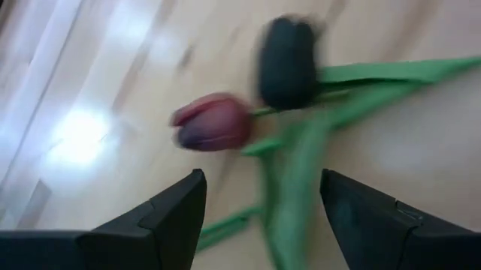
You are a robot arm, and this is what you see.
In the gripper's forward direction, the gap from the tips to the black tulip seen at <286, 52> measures 0.8 in.
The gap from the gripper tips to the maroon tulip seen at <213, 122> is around 1.7 in.
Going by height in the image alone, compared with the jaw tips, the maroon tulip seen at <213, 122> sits higher.
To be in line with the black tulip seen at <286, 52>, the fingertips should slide 0.4 in right.
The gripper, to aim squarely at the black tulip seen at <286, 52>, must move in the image up.
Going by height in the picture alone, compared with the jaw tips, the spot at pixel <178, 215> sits lower.
